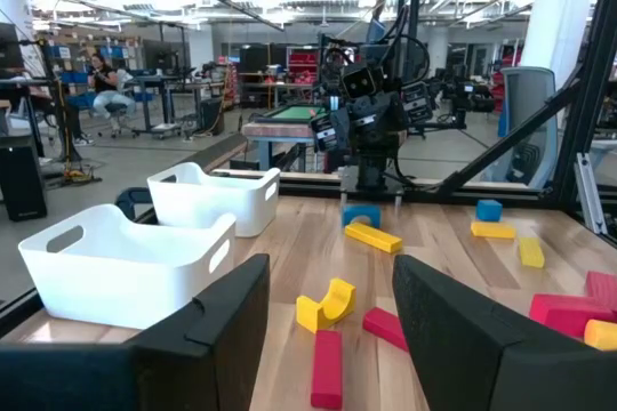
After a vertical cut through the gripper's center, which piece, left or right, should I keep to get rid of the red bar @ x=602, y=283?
left

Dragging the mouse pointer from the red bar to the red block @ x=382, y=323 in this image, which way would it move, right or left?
left

